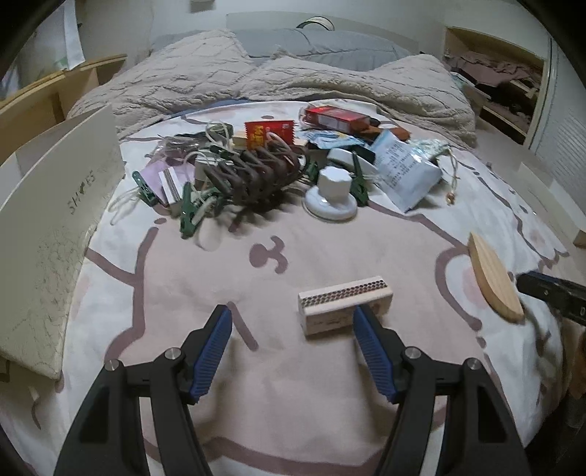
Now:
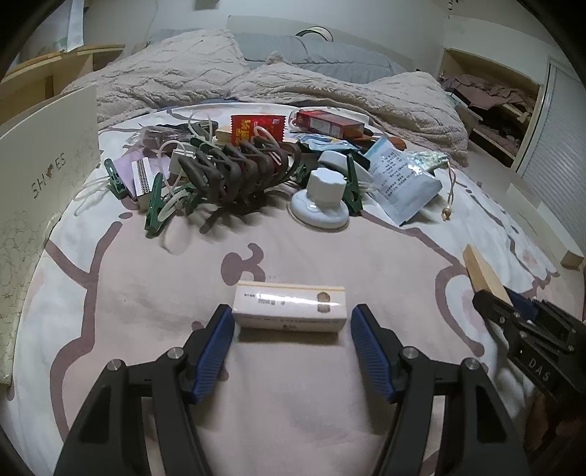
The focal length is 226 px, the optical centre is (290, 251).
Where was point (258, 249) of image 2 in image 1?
[279, 240]
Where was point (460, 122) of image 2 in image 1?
[466, 103]
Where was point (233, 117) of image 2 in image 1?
[246, 124]
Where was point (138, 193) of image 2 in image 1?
[170, 201]
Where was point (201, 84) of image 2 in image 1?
[210, 86]
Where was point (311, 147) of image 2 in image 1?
[320, 146]
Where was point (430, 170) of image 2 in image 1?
[432, 159]
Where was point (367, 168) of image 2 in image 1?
[372, 161]
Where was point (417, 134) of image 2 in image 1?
[424, 118]
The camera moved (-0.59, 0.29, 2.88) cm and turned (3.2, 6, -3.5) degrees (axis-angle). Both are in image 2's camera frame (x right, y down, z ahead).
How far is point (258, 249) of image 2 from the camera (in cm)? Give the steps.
Match in image 1: (279, 240)
Lens distortion: small
Corrected for the turn = (279, 240) rotated by (-3.2, -6, 3.5) degrees = (255, 251)
Disparity in x = 255 − 258 = -3 px, too small to triangulate
Depth ≈ 15.0 cm
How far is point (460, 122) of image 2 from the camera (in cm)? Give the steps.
Match in image 1: (466, 103)
Lens distortion: too large to triangulate
Depth ≈ 40.7 cm
